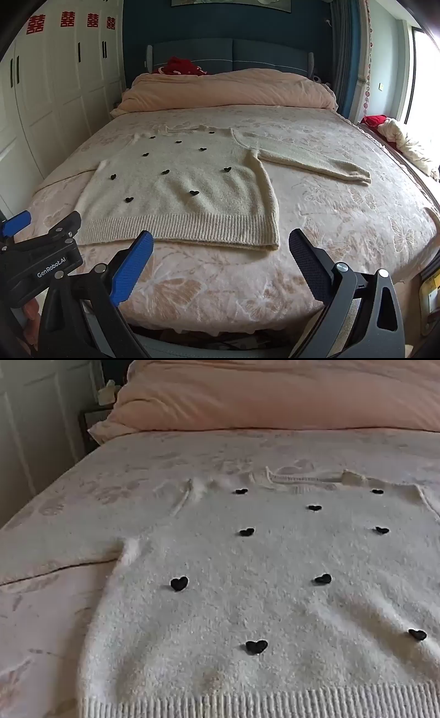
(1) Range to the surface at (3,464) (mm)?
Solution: About 1323 millimetres.
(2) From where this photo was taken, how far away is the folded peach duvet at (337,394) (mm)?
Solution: It's 986 millimetres away.
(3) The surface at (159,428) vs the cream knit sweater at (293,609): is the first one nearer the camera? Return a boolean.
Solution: False
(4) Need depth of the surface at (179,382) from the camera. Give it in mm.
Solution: Somewhere near 1058 millimetres.
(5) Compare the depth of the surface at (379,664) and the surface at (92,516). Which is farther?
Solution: The farther one is the surface at (92,516).
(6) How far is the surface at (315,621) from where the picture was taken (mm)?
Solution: I'd say 344 millimetres.
